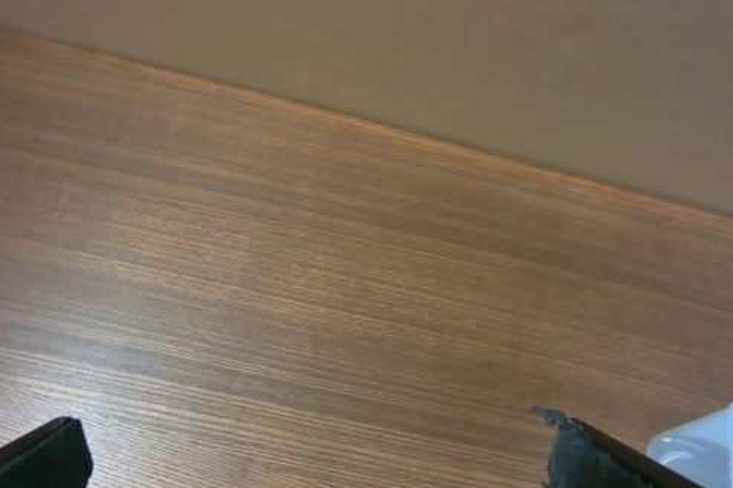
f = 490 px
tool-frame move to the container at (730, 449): 0.233 m to the right, 0.139 m down and 0.129 m forward
